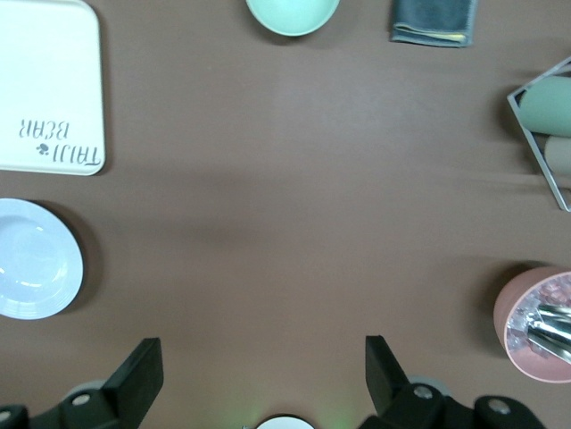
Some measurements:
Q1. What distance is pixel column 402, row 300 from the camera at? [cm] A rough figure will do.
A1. 63 centimetres

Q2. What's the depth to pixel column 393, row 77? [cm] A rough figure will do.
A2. 54 centimetres

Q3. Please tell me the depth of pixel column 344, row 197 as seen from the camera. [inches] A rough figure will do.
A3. 23 inches

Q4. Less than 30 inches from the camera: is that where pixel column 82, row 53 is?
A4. yes

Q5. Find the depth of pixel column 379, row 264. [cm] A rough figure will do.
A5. 62 centimetres

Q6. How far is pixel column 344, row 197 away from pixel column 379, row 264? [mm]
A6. 137 millimetres

